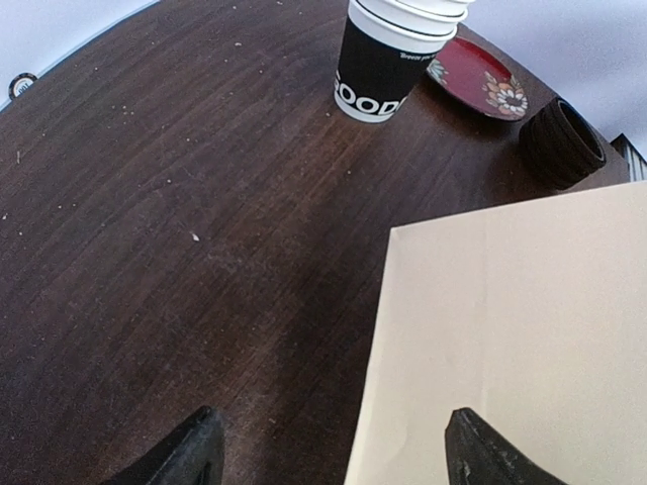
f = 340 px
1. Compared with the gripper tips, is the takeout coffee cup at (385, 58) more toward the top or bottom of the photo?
top
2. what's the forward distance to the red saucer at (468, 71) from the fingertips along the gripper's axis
~14.3 in
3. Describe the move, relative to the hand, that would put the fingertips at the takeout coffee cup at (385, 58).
right: 1.4 in, up: 5.0 in, forward: 7.7 in
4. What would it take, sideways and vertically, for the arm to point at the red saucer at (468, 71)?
right: 6.5 in, up: 5.7 in
